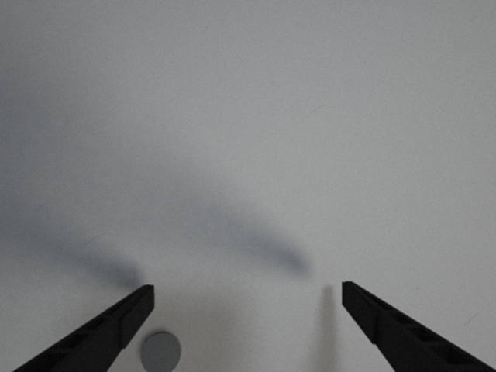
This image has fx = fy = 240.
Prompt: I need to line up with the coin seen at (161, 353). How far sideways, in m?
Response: 0.04 meters to the left

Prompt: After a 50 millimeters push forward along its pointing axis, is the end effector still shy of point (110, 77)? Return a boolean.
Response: false

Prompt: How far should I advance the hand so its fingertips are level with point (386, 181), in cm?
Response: 3 centimeters

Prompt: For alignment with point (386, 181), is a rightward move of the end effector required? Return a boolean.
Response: true

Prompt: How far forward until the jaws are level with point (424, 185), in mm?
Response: 35 millimeters

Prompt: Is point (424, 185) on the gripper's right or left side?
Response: right

